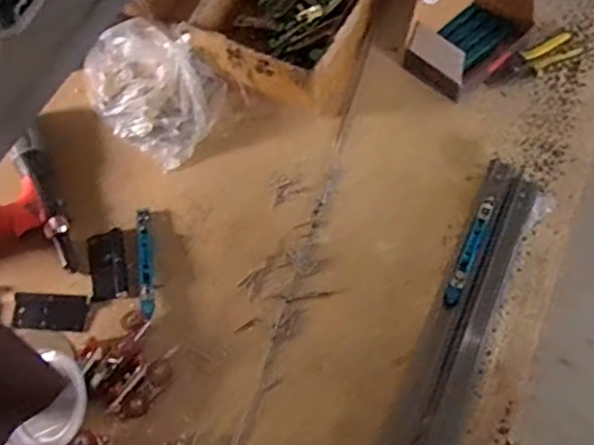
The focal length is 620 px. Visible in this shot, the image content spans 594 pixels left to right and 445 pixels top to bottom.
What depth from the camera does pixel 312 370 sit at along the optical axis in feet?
2.526

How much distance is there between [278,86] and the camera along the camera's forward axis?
3.080 ft

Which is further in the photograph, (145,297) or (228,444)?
(145,297)

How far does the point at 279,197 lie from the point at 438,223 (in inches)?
8.92

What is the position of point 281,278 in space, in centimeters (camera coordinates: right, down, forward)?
(-2.1, 7.4, 83.0)

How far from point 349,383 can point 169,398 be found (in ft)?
0.728

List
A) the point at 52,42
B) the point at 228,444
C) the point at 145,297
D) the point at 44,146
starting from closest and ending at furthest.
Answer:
the point at 52,42, the point at 228,444, the point at 145,297, the point at 44,146

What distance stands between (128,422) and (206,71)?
530 mm

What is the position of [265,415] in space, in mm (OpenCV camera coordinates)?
(-37, 230, 743)

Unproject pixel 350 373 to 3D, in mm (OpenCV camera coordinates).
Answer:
(67, 189, 779)

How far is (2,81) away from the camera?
1.994 feet

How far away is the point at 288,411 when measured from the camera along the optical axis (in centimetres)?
74.9

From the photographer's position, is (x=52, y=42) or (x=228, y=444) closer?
(x=52, y=42)

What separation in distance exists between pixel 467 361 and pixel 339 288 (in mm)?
185

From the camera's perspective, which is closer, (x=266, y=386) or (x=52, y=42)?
(x=52, y=42)

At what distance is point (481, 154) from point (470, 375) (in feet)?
1.084

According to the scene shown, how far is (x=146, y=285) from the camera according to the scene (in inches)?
32.59

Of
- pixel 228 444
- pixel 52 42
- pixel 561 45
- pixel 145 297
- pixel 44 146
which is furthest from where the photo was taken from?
pixel 561 45

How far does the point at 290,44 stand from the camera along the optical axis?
0.960 m

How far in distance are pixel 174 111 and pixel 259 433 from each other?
0.467 meters

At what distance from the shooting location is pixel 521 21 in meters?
0.983

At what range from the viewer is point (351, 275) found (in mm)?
836

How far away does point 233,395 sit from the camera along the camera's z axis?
751 mm
